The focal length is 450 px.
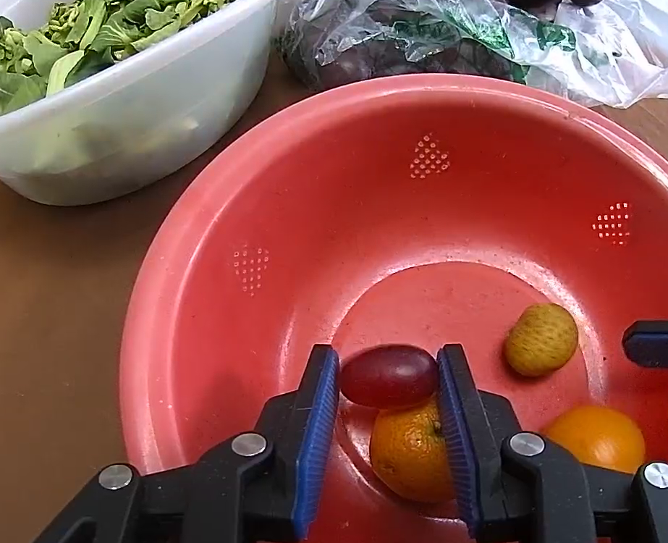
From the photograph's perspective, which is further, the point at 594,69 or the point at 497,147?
the point at 594,69

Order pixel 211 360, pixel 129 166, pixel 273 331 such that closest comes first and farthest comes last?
1. pixel 211 360
2. pixel 273 331
3. pixel 129 166

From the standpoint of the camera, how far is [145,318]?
4.29 inches

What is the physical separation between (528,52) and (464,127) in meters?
0.06

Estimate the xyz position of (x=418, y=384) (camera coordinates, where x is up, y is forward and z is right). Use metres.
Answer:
(-0.031, 0.117, 0.022)

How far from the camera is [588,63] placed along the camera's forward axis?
0.592ft

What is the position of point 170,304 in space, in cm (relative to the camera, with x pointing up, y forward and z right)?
(-0.9, 11.3, -4.3)

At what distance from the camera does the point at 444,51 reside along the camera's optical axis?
188 millimetres

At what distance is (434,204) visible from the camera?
175 millimetres

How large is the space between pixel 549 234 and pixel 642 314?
0.166 ft

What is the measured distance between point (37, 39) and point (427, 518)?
303 mm

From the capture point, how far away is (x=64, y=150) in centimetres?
14.9

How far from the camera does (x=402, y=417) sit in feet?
0.40

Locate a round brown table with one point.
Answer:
(1, 304)

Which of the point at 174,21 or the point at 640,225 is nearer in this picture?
the point at 640,225

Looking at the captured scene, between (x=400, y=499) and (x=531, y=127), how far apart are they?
0.460 ft

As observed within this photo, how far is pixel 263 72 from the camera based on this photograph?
0.22m

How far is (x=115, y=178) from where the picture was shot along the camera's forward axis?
0.18 meters
